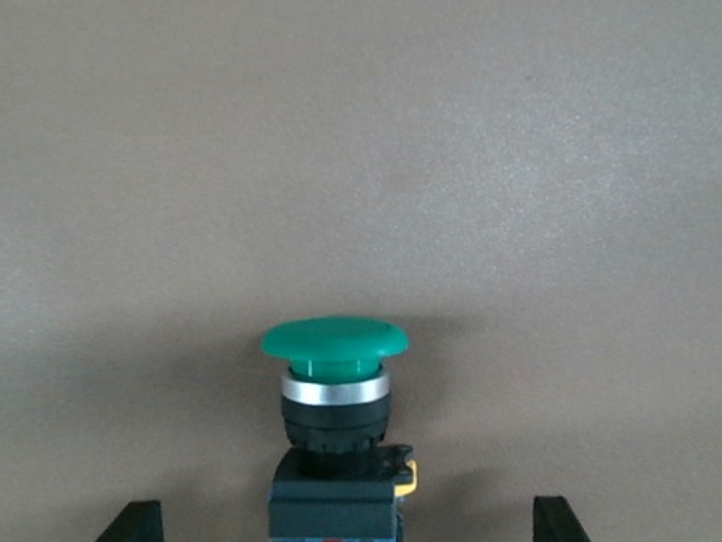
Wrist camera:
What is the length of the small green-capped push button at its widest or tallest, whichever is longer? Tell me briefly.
I make the small green-capped push button about 0.036 metres.

